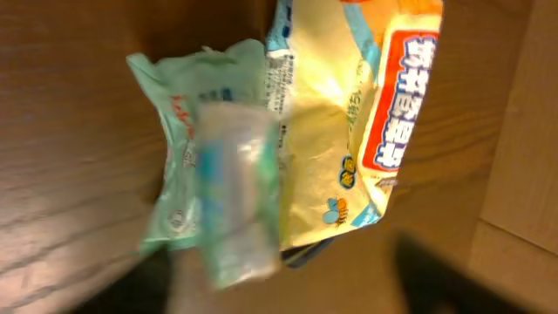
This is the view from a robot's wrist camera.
To avoid the yellow packet located at 351,48, the gripper should sidestep left.
The horizontal direction the yellow packet located at 351,48 must move in the image to reach the green packet located at 206,77 is left.
